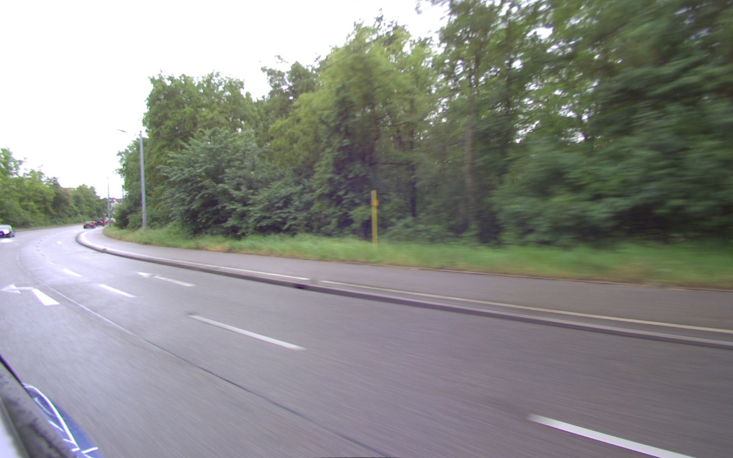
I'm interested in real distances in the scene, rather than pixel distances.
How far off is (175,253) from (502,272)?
56.7ft

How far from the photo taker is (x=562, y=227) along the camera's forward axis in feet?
35.1

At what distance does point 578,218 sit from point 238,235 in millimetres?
16705

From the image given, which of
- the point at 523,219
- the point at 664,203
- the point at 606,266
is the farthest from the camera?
the point at 523,219

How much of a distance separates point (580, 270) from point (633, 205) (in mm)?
2407

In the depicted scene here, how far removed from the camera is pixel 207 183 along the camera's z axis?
22484mm

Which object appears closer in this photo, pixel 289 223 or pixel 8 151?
pixel 289 223

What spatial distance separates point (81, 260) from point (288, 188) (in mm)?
11558

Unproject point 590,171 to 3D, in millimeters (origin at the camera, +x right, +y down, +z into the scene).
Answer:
(6235, -1483, 10348)

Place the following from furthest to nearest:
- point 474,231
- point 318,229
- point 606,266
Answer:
point 318,229 → point 474,231 → point 606,266

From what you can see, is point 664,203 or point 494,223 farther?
point 494,223

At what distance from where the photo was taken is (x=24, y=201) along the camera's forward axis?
3141 inches

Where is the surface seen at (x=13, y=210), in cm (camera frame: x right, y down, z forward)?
(-6066, -287, 6653)

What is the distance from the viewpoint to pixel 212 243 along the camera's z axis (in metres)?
21.3

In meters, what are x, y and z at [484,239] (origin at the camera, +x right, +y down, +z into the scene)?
(4.86, 0.45, 14.94)

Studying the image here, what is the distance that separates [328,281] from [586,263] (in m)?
5.79

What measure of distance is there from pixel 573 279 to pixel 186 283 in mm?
9879

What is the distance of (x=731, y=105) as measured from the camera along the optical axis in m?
7.92

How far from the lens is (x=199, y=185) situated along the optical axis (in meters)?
24.3

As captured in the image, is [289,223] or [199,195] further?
[199,195]

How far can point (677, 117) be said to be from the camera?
981 cm

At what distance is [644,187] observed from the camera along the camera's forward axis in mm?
9467

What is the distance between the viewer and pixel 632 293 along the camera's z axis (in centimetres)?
702
